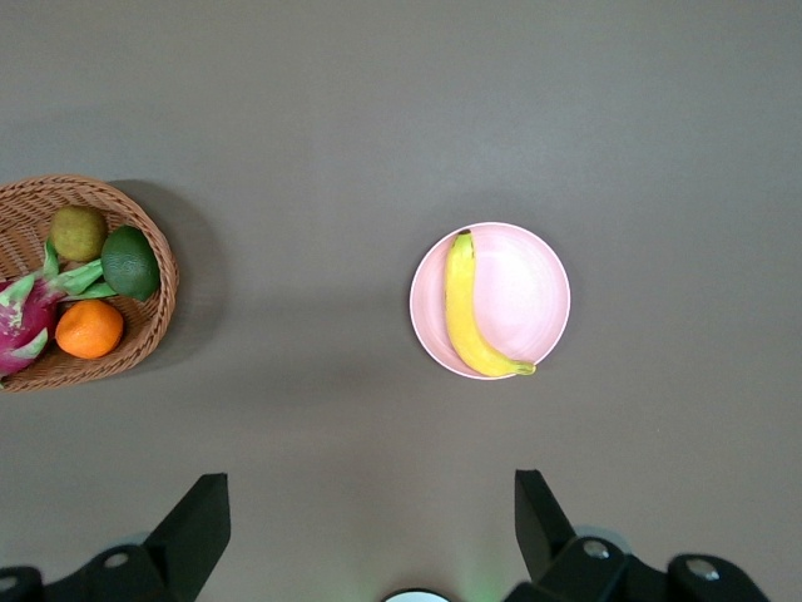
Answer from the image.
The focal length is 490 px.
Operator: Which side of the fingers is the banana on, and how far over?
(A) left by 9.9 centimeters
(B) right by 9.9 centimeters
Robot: B
